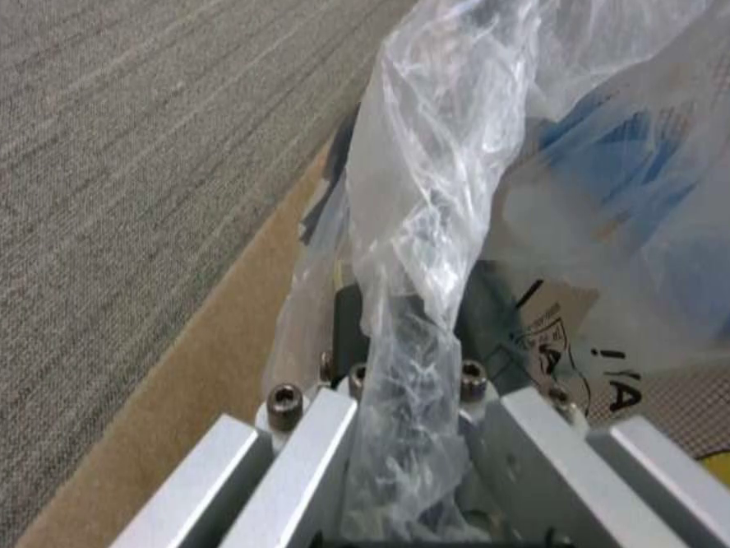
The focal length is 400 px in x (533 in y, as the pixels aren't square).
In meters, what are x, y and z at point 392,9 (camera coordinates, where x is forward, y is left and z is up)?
(1.046, -0.071, 0.514)

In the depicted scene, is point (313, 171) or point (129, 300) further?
point (313, 171)

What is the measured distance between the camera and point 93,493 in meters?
0.395

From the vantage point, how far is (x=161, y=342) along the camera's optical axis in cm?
48.5

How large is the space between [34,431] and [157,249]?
0.670 ft

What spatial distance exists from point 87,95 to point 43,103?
53 millimetres

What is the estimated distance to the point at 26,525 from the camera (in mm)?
367

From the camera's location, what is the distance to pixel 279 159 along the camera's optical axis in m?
0.683

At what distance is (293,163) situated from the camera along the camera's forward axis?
697mm

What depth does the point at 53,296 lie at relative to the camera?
0.444 meters

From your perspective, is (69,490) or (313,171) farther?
(313,171)

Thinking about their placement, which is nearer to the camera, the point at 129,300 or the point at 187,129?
the point at 129,300

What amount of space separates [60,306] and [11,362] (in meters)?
0.062

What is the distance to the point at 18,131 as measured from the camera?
0.485m

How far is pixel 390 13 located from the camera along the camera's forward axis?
103.3cm

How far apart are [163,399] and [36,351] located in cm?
13.5

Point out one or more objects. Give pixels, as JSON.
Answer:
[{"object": "trash bin", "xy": [485, 314]}]

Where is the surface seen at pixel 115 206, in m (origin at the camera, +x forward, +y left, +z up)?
(0.514, 0.328, 0.067)
